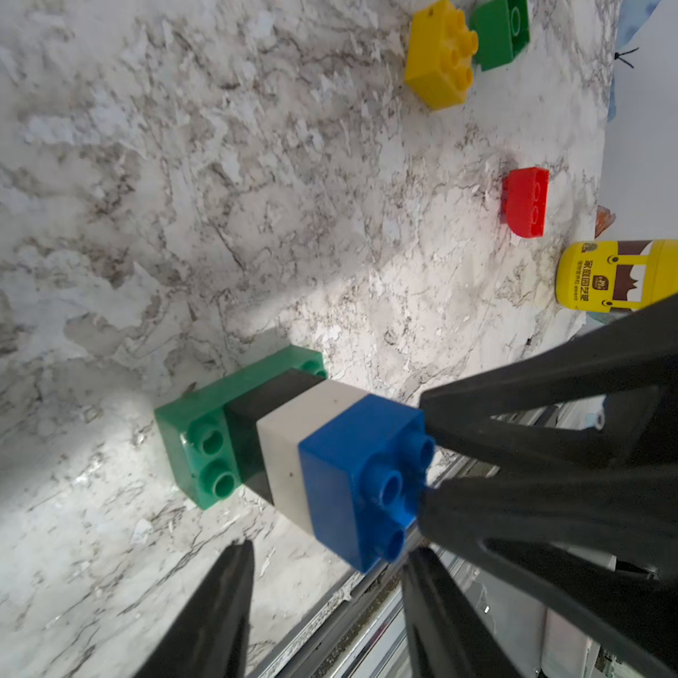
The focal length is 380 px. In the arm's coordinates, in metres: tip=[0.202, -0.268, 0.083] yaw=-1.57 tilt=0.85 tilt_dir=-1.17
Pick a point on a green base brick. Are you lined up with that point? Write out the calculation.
Green base brick: at (199, 422)
Spot straight below the gripper: (223, 489)
Offset right in the image ≈ -0.006 m
Offset up in the image ≈ 0.023 m
Image right, in the arm's axes = (cos(yaw), sin(yaw)) = (cos(-1.57), sin(-1.57)) = (0.001, -1.000)
Image up, in the arm's axes = (-sin(yaw), cos(yaw)) = (1.000, 0.001)
Move = offset right × image right + offset up × image up = -0.006 × (0.001, -1.000) + 0.023 × (1.000, 0.001) = (0.023, 0.006) m
New position = tip + move = (0.202, -0.268) + (0.023, 0.006) = (0.225, -0.262) m
Length of the move = √(0.023² + 0.006²) = 0.024 m
Lined up (within 0.02 m)? 0.024 ≥ 0.02, so no
